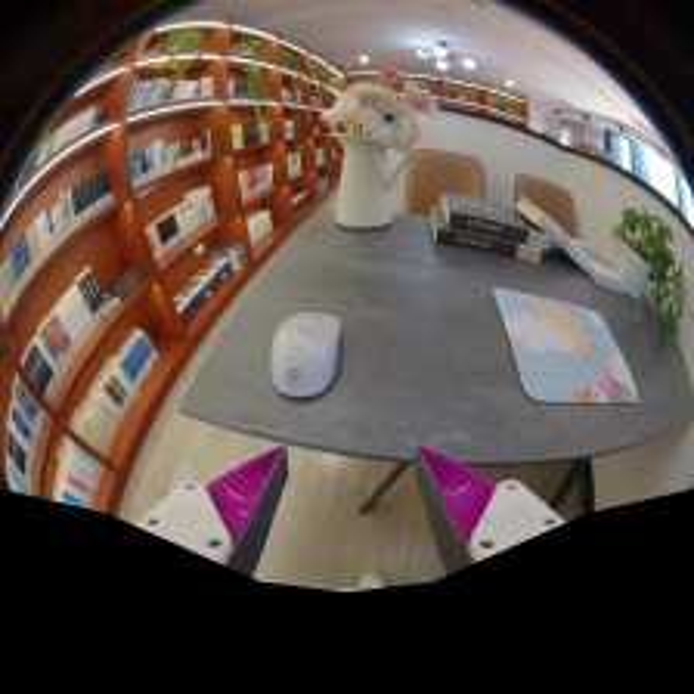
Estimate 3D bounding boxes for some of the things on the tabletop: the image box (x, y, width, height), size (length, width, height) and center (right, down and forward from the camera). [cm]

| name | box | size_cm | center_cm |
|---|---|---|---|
| white computer mouse | [270, 313, 71, 84] | [9.3, 6.0, 4.2] | [-3.8, 0.4, 26.8] |

